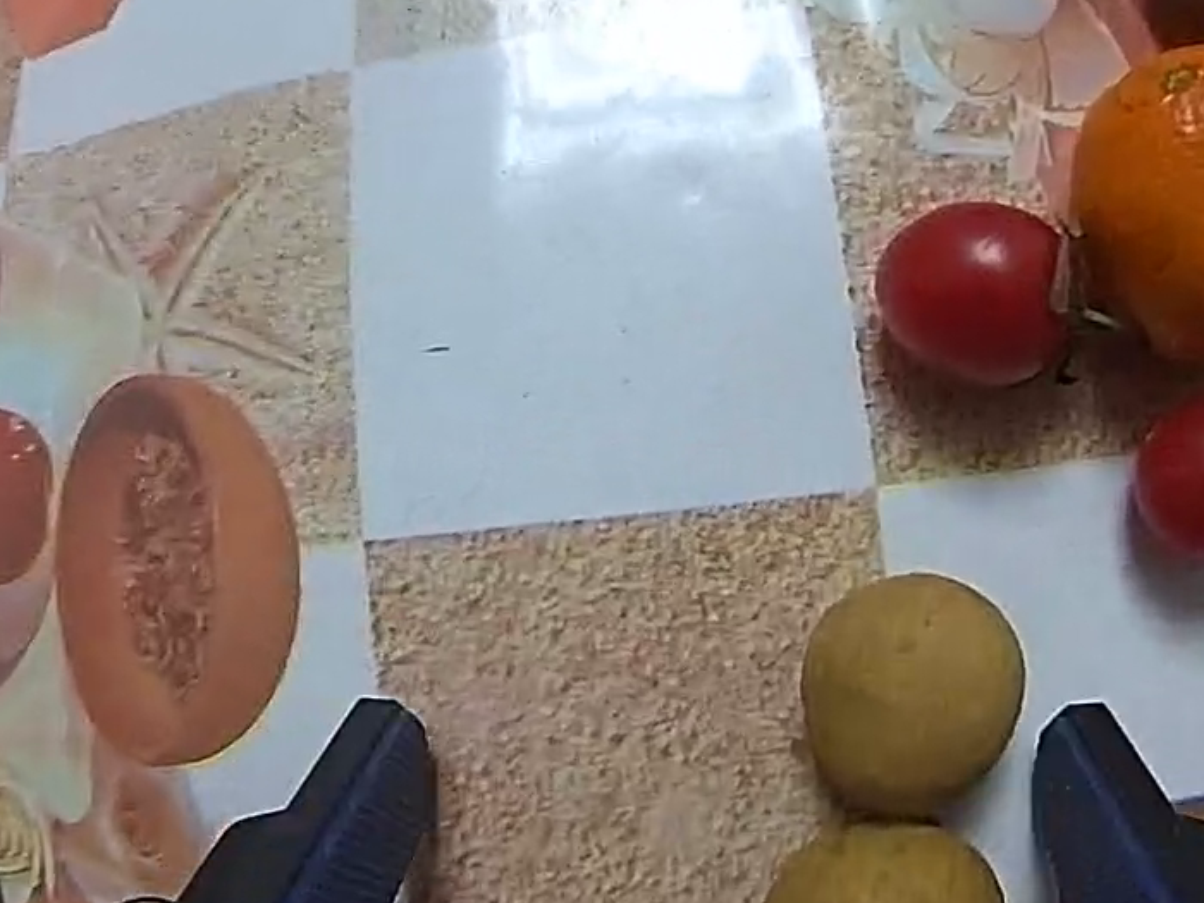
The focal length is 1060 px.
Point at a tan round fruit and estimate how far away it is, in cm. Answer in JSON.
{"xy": [910, 664], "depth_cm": 10.4}
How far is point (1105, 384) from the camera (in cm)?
12.7
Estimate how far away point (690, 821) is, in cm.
12.1
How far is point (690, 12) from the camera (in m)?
0.14
